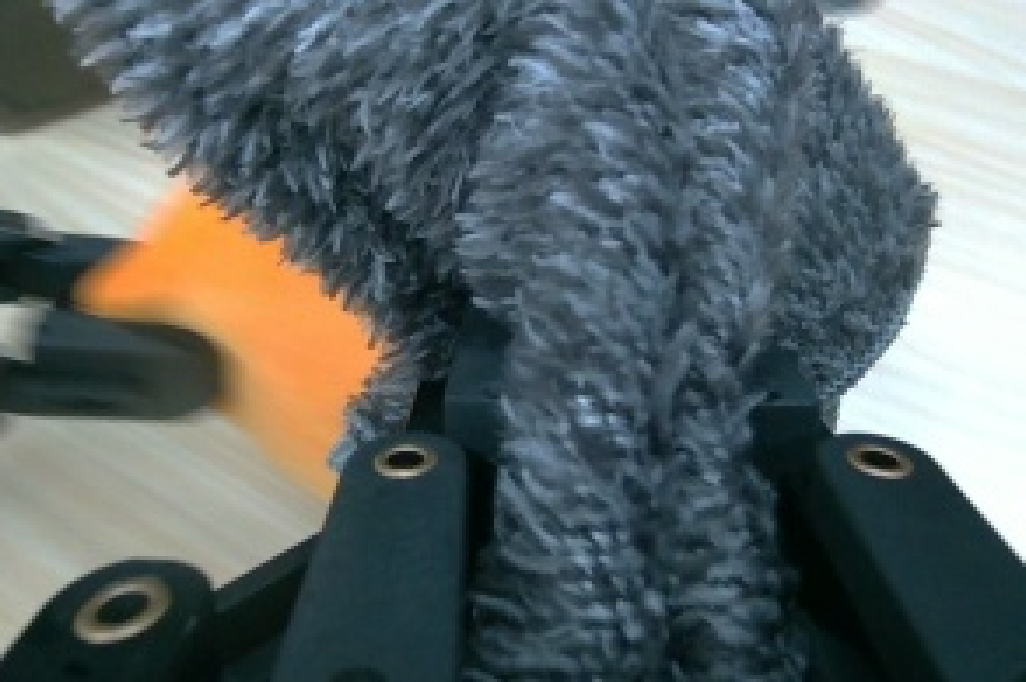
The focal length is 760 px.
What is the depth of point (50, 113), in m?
0.320
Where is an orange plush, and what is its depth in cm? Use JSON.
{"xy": [239, 334], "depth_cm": 15.0}
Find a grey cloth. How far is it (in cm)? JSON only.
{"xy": [565, 222], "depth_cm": 7.6}
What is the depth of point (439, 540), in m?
0.060
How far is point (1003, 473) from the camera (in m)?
0.217
